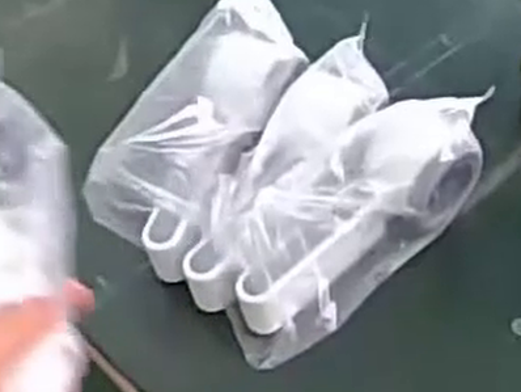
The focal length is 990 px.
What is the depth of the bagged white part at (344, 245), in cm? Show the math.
Edge pixels: (233, 328), (494, 88)
Real size: about 20.7 cm
Size in the image = sqrt((494 - 233)^2 + (328 - 88)^2) = 355 px
Depth = focal length * real size / size in the image = 990 * 20.7 / 355 = 57.7 cm
